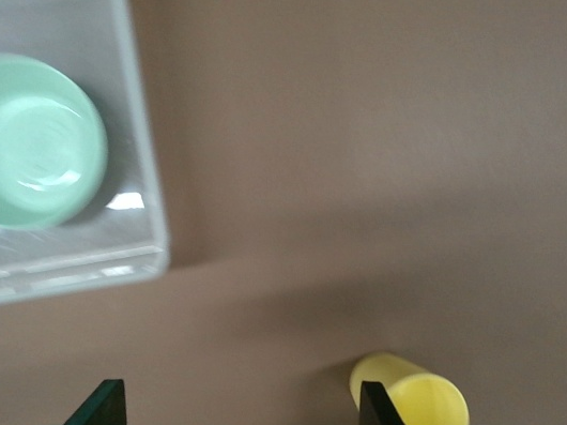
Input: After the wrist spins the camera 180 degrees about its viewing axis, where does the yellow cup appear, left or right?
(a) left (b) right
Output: (a)
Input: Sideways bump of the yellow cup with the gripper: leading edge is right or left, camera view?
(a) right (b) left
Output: (a)
